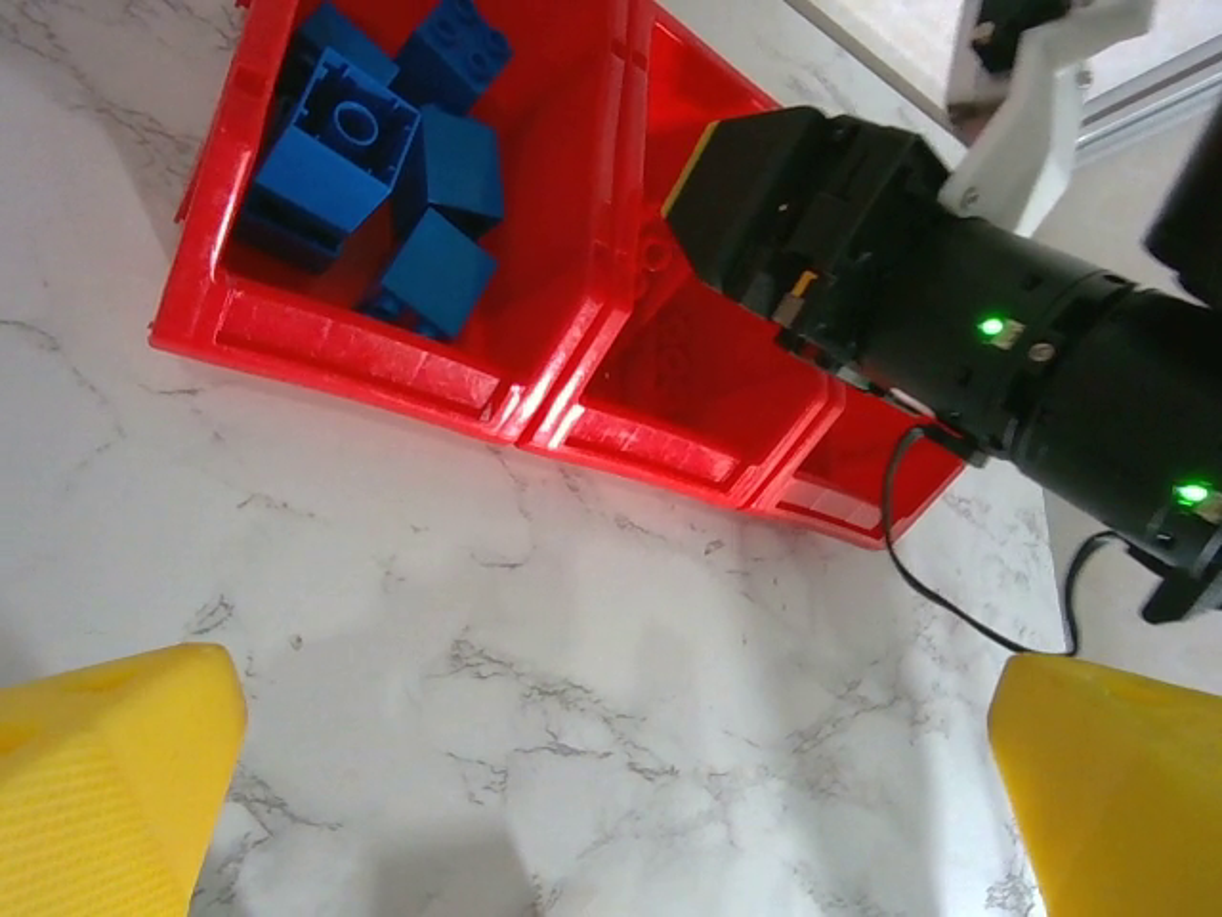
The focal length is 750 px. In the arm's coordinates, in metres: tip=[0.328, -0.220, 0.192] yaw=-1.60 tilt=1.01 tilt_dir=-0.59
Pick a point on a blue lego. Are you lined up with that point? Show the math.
Blue lego: at (434, 281)
Going straight down, the gripper lands at: (236, 674)
Error right in the image ≈ 0.036 m
Error up in the image ≈ 0.133 m
Image right, in the arm's axes = (cos(yaw), sin(yaw)) = (cos(-1.60), sin(-1.60)) = (-0.029, -1.000)
Image up, in the arm's axes = (-sin(yaw), cos(yaw)) = (1.000, -0.029)
Move = error right · image right + error up · image up = 0.036 · (-0.029, -1.000) + 0.133 · (1.000, -0.029) = (0.132, -0.040) m
Goal = tip + move = (0.328, -0.220) + (0.132, -0.040) = (0.460, -0.260) m
Length of the move = √(0.132² + (-0.040)²) = 0.138 m
Lined up (within 0.02 m)? 0.138 ≥ 0.02, so no
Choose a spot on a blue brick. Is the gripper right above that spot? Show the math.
Blue brick: at (451, 176)
Going straight down, the gripper lands at: (236, 674)
Error right in the image ≈ 0.038 m
Error up in the image ≈ 0.176 m
Image right, in the arm's axes = (cos(yaw), sin(yaw)) = (cos(-1.60), sin(-1.60)) = (-0.029, -1.000)
Image up, in the arm's axes = (-sin(yaw), cos(yaw)) = (1.000, -0.029)
Move = error right · image right + error up · image up = 0.038 · (-0.029, -1.000) + 0.176 · (1.000, -0.029) = (0.175, -0.043) m
Goal = tip + move = (0.328, -0.220) + (0.175, -0.043) = (0.503, -0.263) m
Length of the move = √(0.175² + (-0.043)²) = 0.180 m
Lined up (within 0.02 m)? 0.180 ≥ 0.02, so no
